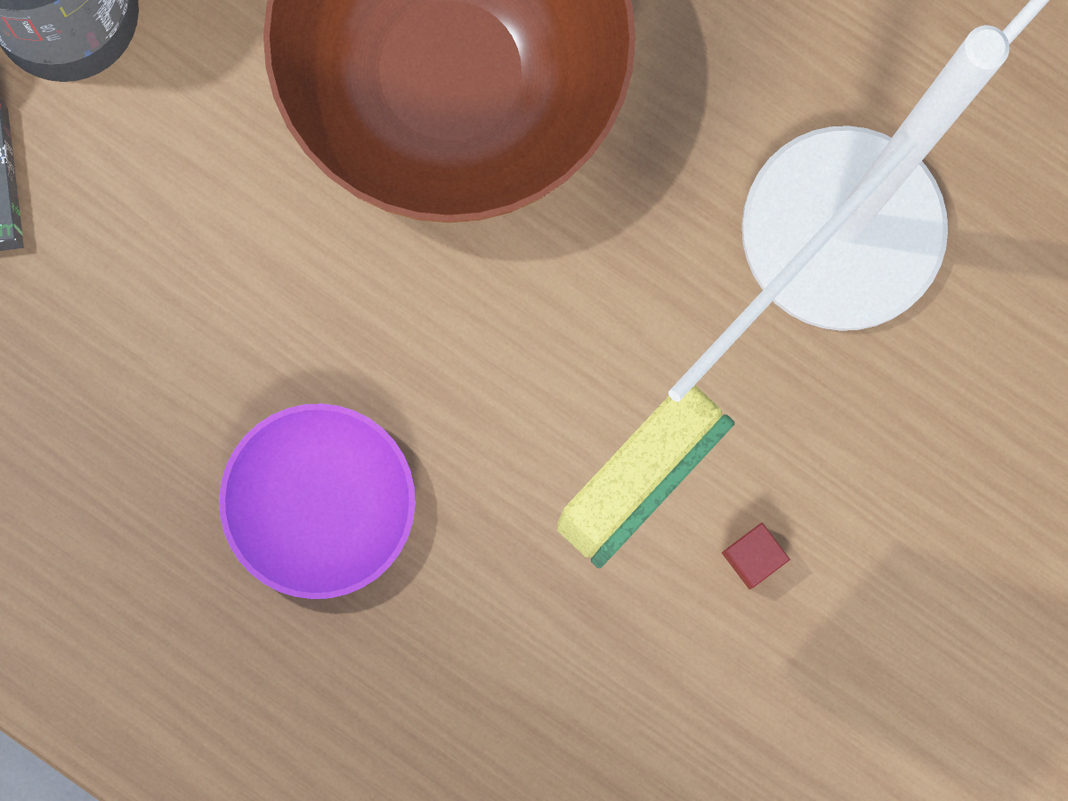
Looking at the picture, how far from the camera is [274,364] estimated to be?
56.46 inches

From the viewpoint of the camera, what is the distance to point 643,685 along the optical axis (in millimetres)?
1421

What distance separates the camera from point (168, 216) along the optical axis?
1.44 m

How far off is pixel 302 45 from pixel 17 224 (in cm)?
17.0

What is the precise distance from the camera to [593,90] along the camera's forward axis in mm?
1420

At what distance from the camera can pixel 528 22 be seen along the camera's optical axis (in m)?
1.45

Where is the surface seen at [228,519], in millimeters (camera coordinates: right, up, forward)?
(-152, -59, 1401)

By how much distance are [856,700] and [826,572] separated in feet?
0.22

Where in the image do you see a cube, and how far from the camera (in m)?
[756,555], 1.406 m

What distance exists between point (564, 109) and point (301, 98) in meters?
0.13

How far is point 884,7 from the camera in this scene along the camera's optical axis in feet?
4.79

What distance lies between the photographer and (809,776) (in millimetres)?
1418

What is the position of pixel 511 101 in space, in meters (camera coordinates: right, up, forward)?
(-0.012, 0.154, 1.447)

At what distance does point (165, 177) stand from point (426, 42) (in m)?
0.15

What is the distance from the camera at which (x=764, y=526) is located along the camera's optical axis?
4.617 feet

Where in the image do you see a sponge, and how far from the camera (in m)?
(642, 474), 1.115 m
